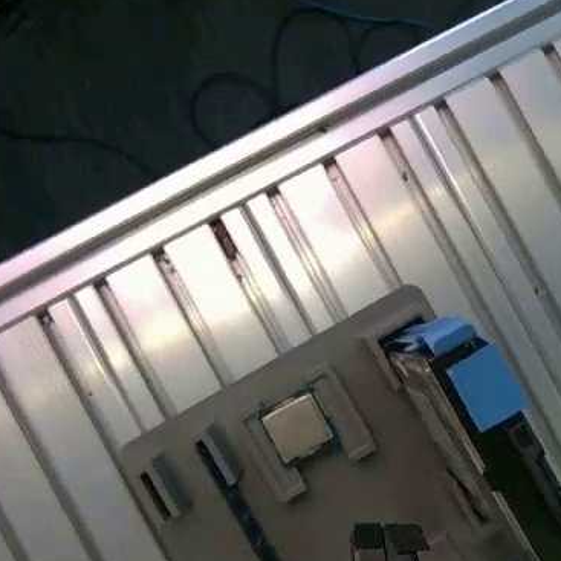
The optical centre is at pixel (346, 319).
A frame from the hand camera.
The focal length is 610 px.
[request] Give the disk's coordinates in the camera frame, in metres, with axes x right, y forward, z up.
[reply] (0.050, 0.217, -0.030)
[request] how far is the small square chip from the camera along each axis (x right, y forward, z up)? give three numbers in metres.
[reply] (-0.029, 0.351, -0.064)
